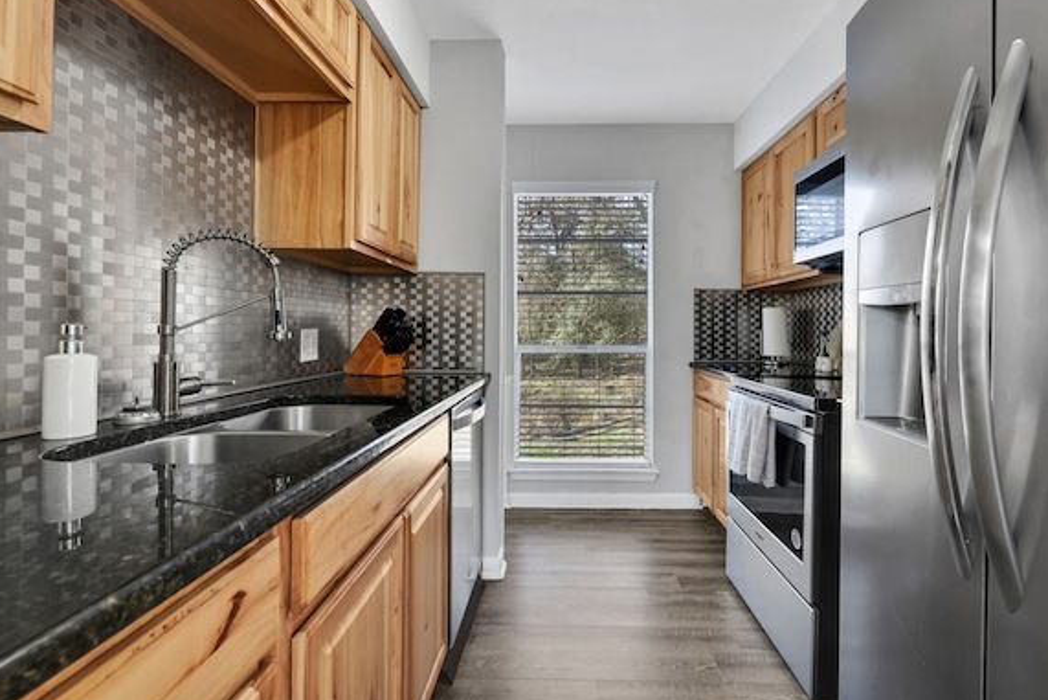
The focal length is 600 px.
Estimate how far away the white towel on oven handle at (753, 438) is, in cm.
233.7
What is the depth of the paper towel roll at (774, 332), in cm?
354.7
